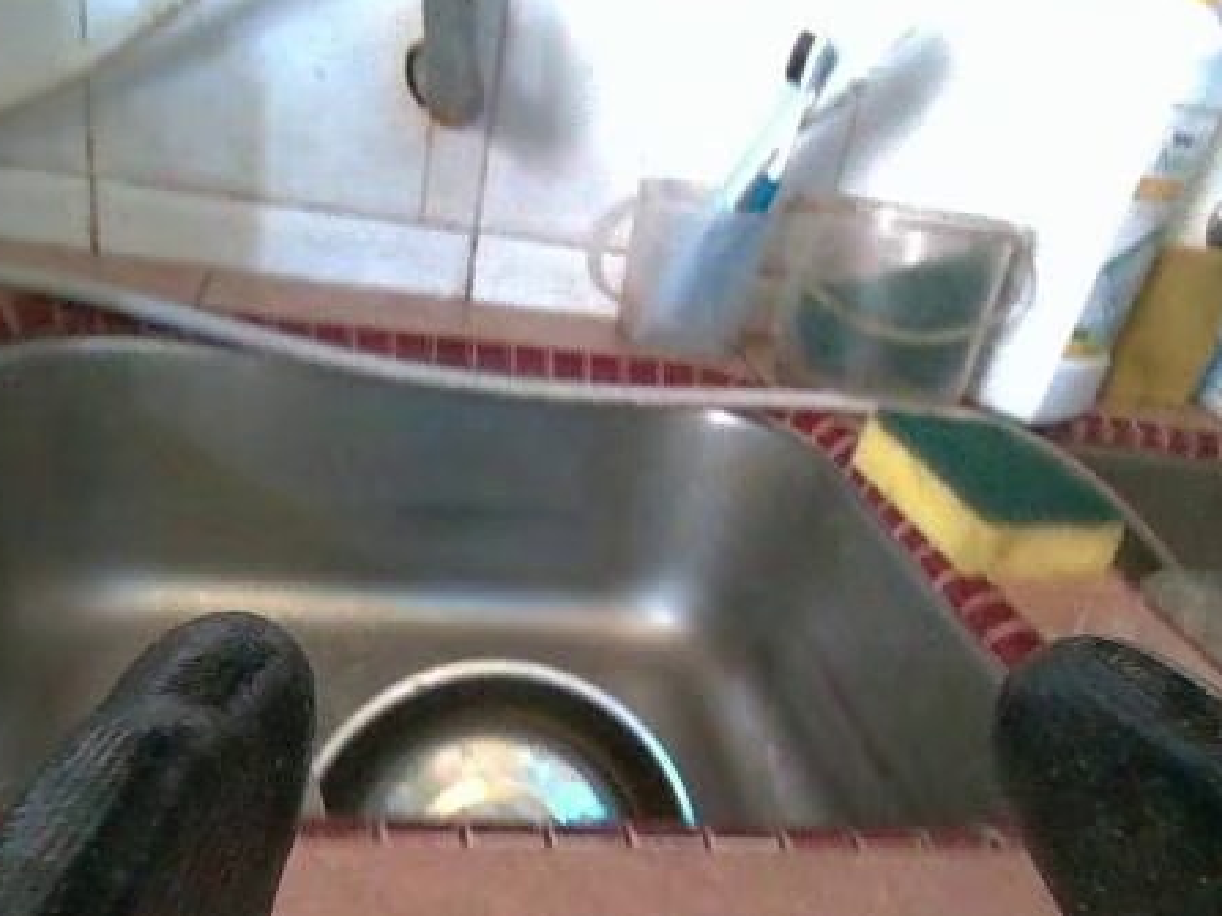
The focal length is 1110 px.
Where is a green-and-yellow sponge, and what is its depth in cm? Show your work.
Position in the image: (982, 485)
Opposite edges: (879, 417), (1096, 574)
Size in the image = √((1096 − 879)² + (574 − 417)²) = 268 px
Actual size ≈ 10.8 cm
Distance from the camera = focal length × actual size ÷ size in the image = 1110 × 10.8 ÷ 268 = 44.7 cm
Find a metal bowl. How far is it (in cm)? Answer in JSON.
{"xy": [493, 750], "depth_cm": 42.1}
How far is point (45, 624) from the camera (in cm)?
50.0
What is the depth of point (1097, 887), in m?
0.085
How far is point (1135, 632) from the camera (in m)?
0.404
